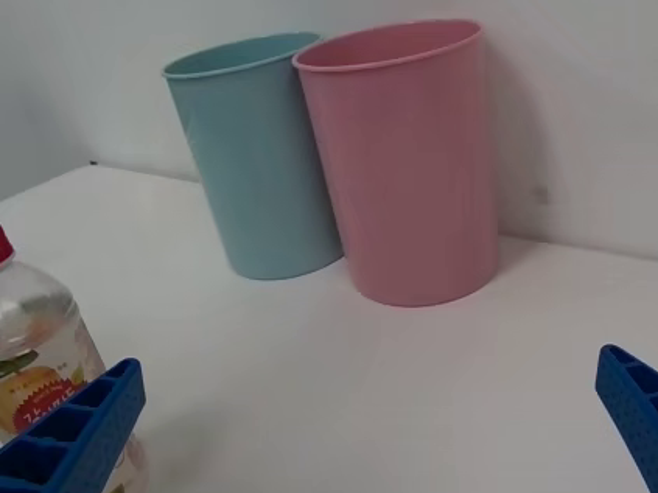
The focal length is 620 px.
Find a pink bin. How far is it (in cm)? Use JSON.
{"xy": [405, 164], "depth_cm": 48.7}
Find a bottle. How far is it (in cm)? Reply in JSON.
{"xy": [38, 349], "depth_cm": 33.8}
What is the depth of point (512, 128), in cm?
57.9
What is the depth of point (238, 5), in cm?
72.6
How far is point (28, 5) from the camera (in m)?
1.023
